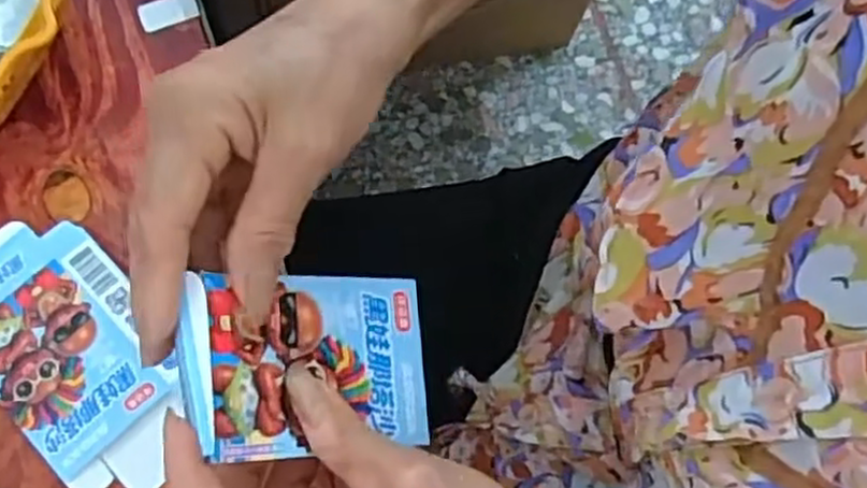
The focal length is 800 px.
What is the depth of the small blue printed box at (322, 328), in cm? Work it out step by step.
Opposite edges: (176, 371), (424, 371)
Actual size ≈ 9.2 cm
Size in the image = 424 - 176 = 248 px
Depth = focal length * actual size / size in the image = 800 * 9.2 / 248 = 29.7 cm
